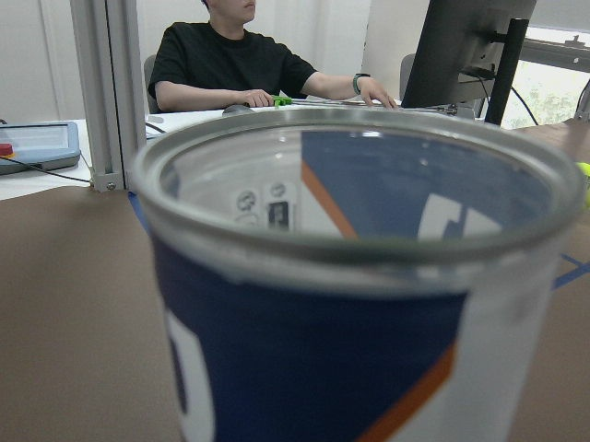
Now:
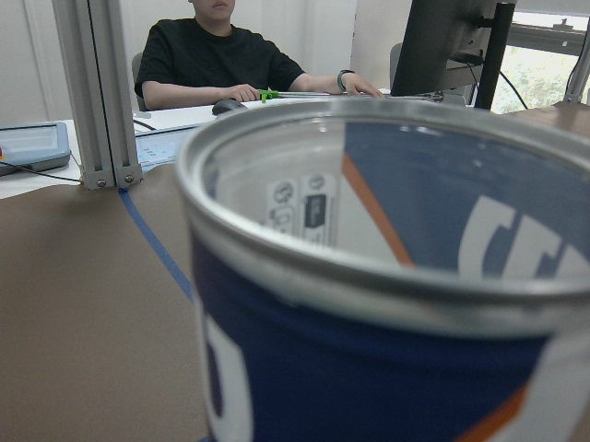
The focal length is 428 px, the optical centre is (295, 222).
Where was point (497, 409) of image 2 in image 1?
moved
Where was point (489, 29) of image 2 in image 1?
[501, 44]
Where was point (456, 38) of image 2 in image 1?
[469, 52]
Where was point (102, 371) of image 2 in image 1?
[106, 377]
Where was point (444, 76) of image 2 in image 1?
[456, 90]
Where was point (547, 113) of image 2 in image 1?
[557, 130]
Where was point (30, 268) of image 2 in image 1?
[37, 269]
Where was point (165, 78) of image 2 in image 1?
[179, 79]
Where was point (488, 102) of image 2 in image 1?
[498, 117]
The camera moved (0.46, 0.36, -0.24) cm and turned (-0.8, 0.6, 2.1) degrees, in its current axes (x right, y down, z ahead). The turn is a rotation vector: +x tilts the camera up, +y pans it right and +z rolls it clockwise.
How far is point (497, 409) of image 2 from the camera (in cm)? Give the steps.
Match in image 1: it moved, so can't triangulate
Depth by eye ≈ 14.4 cm
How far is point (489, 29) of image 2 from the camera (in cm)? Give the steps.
Match in image 1: (501, 44)
Lens distortion: small
With the camera's turn undone = (501, 44) rotated by (0.8, -0.6, -2.1) degrees = (490, 30)
Parallax in x = 490 - 489 = 1 px, too small to triangulate
Depth by eye ≈ 107.0 cm
